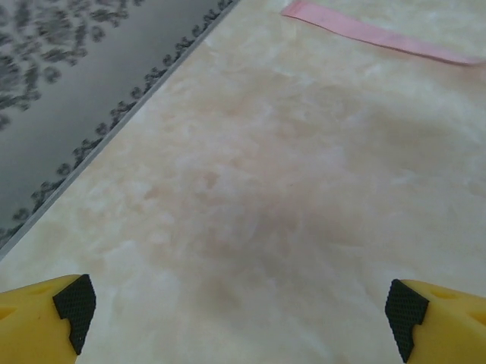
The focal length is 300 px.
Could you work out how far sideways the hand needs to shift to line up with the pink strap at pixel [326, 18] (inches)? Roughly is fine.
right: 3 inches
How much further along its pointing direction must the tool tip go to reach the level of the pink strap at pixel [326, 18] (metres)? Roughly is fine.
0.27 metres
